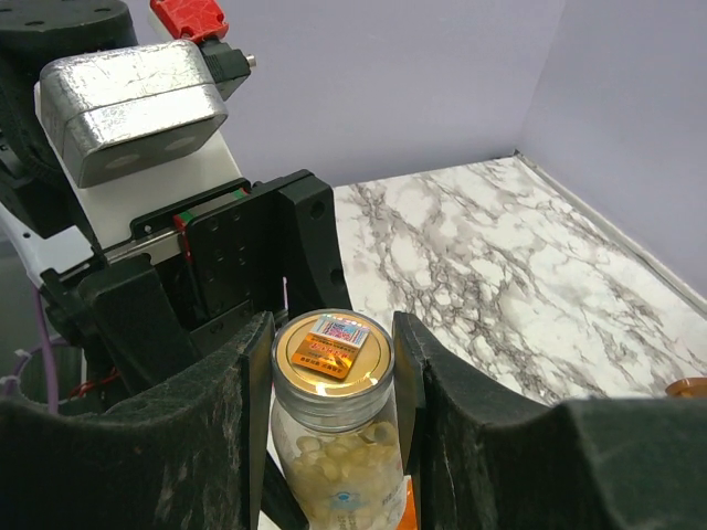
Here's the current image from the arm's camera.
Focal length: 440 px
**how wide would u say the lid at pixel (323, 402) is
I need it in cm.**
approximately 3.6 centimetres

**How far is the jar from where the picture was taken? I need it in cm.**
approximately 13.1 centimetres

